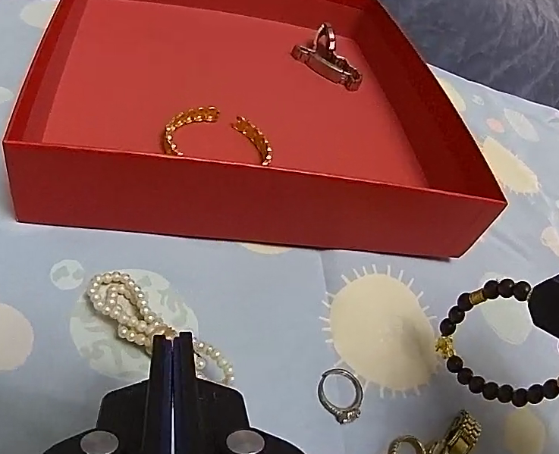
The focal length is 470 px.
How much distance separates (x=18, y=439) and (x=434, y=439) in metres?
0.174

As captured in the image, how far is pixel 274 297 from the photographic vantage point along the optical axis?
21.0cm

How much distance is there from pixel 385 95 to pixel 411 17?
589mm

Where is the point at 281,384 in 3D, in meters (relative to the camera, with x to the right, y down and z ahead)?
(0.002, 0.064, 0.185)

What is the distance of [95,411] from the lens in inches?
5.94

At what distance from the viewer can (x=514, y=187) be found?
1.151 feet

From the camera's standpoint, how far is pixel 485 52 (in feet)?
2.976

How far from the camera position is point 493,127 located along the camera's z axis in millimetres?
406

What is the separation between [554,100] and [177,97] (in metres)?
1.110

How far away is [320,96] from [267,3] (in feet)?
0.352

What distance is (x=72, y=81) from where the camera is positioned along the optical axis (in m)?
0.254

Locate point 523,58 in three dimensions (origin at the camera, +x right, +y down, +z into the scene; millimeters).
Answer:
(588, -380, 942)

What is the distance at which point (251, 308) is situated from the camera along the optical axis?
0.202 metres

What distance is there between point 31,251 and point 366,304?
157 mm

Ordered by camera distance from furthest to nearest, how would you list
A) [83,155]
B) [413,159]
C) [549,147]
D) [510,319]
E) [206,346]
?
[549,147] → [413,159] → [510,319] → [206,346] → [83,155]

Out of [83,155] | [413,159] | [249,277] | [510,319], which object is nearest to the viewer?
[83,155]

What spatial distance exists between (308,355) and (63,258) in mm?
113

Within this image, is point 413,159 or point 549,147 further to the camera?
point 549,147

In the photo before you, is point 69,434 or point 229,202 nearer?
point 69,434

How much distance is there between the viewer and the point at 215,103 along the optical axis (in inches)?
11.06

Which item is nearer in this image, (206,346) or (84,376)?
(84,376)

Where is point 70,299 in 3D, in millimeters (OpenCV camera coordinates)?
(-83, 29, 174)

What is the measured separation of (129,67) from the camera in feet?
0.913
